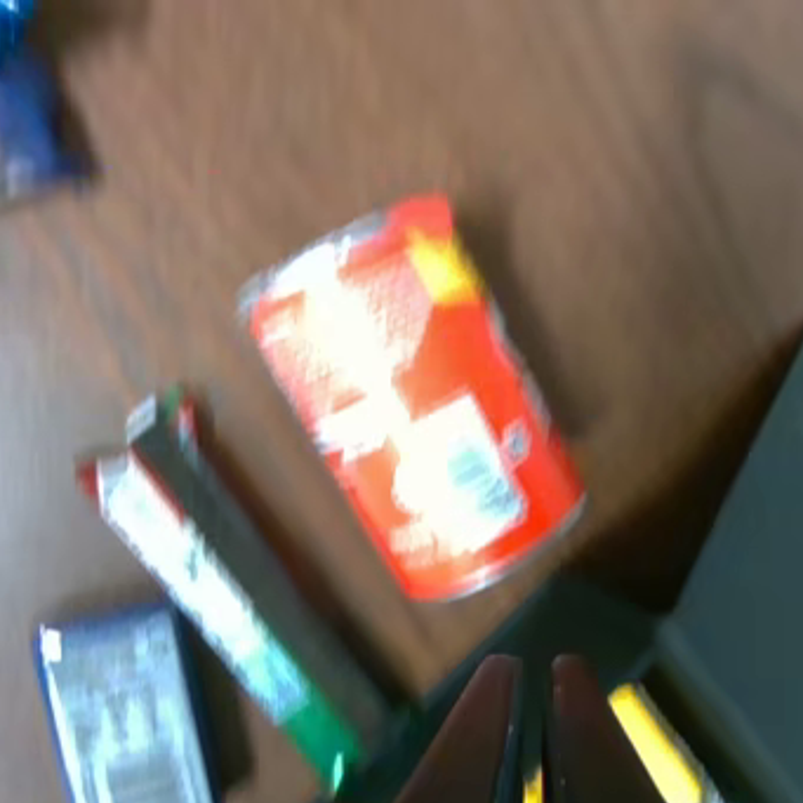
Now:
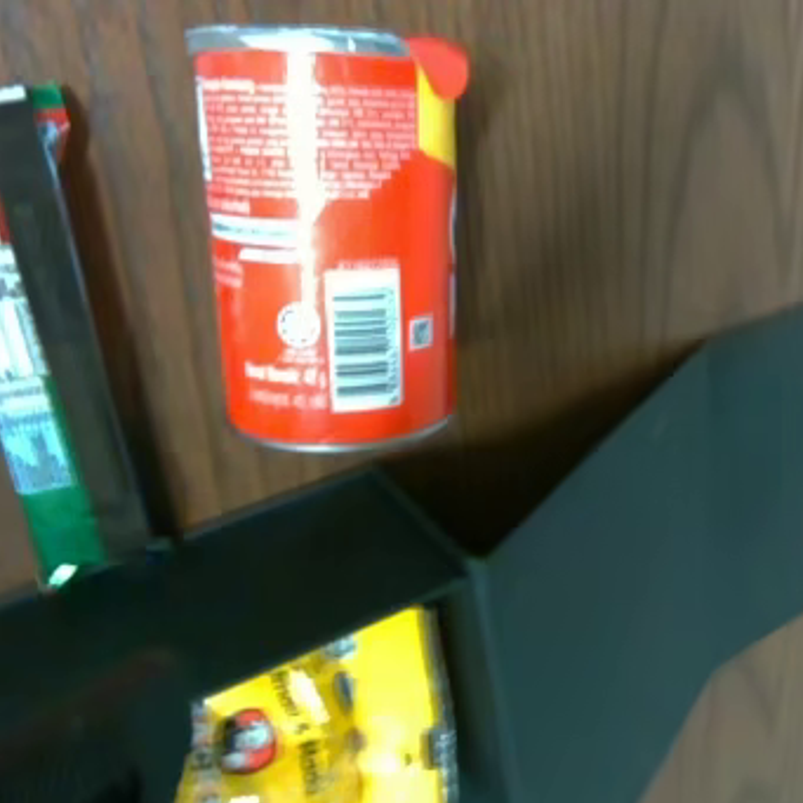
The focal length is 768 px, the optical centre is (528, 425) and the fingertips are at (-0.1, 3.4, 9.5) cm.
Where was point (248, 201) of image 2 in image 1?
[329, 414]
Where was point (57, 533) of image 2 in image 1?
[318, 743]
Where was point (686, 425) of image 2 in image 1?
out of view
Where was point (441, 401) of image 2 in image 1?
[566, 488]
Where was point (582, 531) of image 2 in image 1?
[764, 548]
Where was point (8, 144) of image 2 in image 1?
[157, 451]
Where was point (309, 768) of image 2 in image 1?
out of view
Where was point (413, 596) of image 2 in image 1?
[619, 680]
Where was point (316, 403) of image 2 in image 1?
[456, 548]
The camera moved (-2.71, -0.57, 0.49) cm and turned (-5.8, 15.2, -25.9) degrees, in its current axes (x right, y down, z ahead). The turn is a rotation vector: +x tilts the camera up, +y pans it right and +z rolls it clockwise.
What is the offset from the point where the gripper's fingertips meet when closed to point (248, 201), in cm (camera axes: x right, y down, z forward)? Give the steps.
Same point in image 1: (329, 414)
Lens distortion: small
With the camera's turn undone = (329, 414) rotated by (5.8, -15.2, 25.9) degrees = (140, 186)
Shift in x = 140 - 248 = -108 px
Pixels from centre = 140 - 528 = -388 px
Depth = (focal length · move right - pixels from centre · move ahead) / shift = (768 · (-2.71) - (-388) · 0.49) / (-108) = (-2081.28 - (-190.12)) / (-108) = -1891.16 / (-108) = 17.5 cm
Right of the camera = (x - centre x) · depth / focal length = (248 - 528) · 17.5 / 768 = -6.4 cm
Down from the camera = (y - centre y) · depth / focal length = (201 - 425) · 17.5 / 768 = -5.1 cm
Offset = (right, down, depth) - fingertips = (-6.4, -5.1, 17.5) - (-0.1, 3.4, 9.5) = (-6.3, -8.5, 8.0) cm
Between the fingers? no
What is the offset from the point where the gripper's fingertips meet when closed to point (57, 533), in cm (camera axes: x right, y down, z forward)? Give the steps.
Same point in image 1: (318, 743)
Lens distortion: small
With the camera's turn undone = (318, 743) rotated by (5.8, -15.2, 25.9) degrees = (-27, 511)
Shift in x = -27 - 57 = -84 px
Pixels from centre = -27 - 528 = -555 px
Depth = (focal length · move right - pixels from centre · move ahead) / shift = (768 · (-2.71) - (-555) · 0.49) / (-84) = (-2081.28 - (-271.95)) / (-84) = -1809.33 / (-84) = 21.5 cm
Right of the camera = (x - centre x) · depth / focal length = (57 - 528) · 21.5 / 768 = -13.2 cm
Down from the camera = (y - centre y) · depth / focal length = (533 - 425) · 21.5 / 768 = 3.0 cm
Offset = (right, down, depth) - fingertips = (-13.2, 3.0, 21.5) - (-0.1, 3.4, 9.5) = (-13.1, -0.4, 12.0) cm
Between the fingers? no
